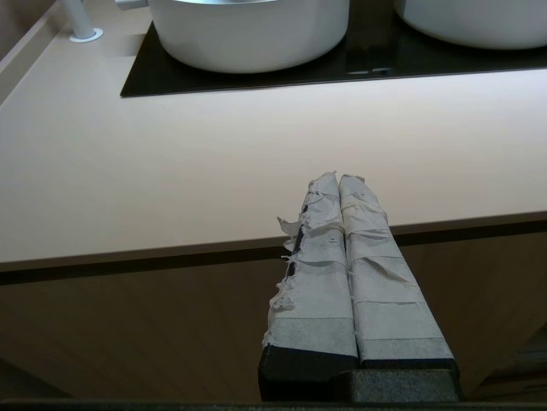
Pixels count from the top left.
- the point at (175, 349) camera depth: 49.1 cm
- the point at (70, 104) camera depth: 52.7 cm
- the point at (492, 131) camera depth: 41.9 cm
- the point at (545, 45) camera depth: 54.7 cm
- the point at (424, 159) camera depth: 39.7 cm
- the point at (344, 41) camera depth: 59.7 cm
